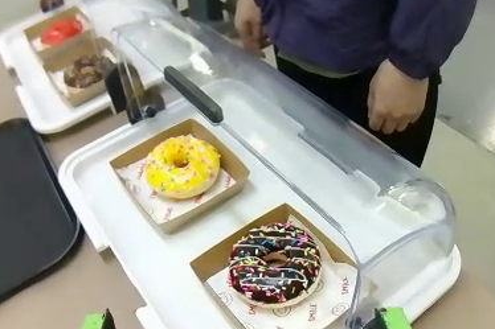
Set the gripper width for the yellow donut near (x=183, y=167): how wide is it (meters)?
Best guess: 0.091 m.
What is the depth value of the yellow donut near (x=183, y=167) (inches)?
23.9 in from the camera.
